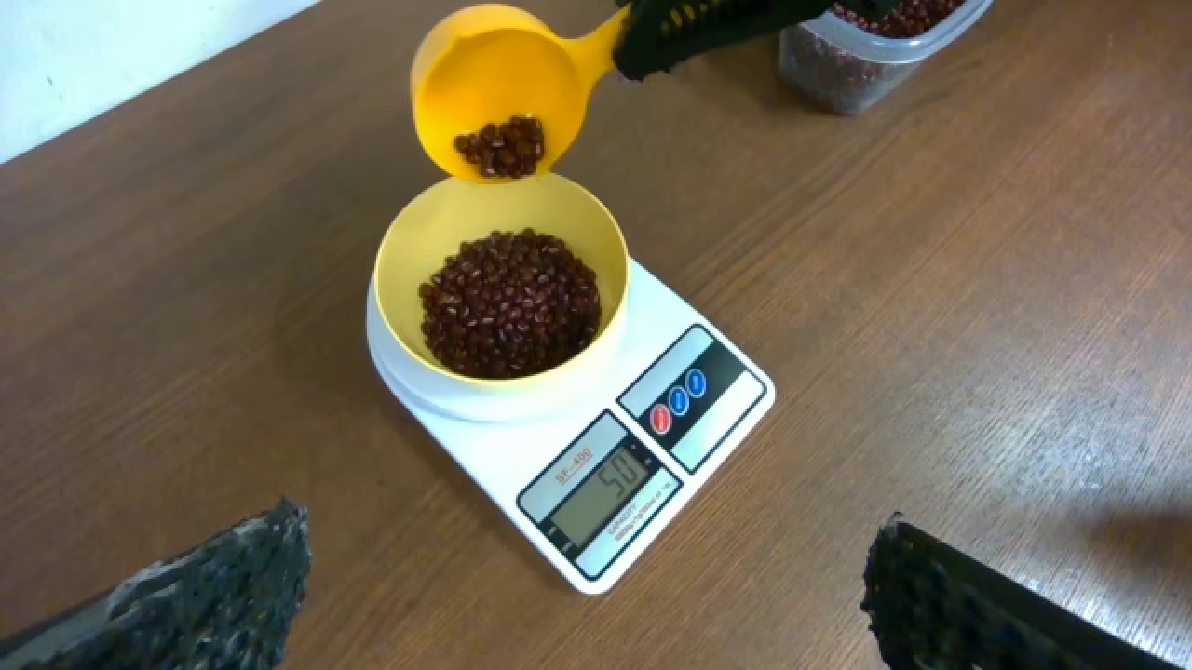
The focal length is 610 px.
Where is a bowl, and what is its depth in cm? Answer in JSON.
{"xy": [457, 211], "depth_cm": 31.9}
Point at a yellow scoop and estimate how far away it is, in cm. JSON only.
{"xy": [498, 67], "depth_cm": 22.2}
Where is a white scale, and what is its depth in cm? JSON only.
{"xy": [593, 471], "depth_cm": 30.9}
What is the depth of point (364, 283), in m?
0.377
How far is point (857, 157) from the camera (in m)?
0.434
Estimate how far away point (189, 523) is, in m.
0.311
